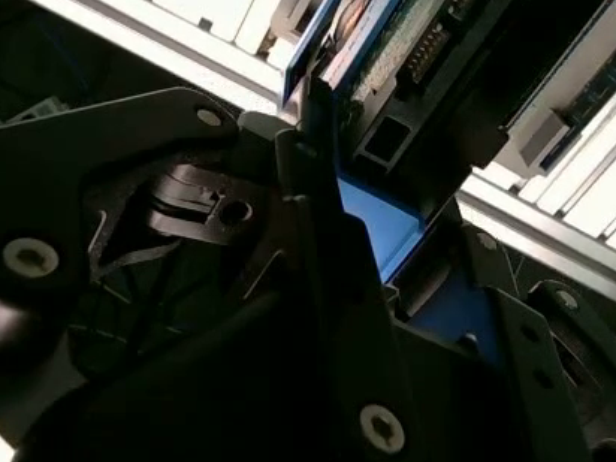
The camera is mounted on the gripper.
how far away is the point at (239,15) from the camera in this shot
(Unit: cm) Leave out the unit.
36.2

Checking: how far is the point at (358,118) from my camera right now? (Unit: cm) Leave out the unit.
14.1

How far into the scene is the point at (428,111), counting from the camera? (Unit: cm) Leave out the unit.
13.0

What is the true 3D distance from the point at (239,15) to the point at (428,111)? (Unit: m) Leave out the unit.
0.265

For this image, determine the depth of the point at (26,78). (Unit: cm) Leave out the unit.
127.1

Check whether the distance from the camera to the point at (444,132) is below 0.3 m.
Yes.

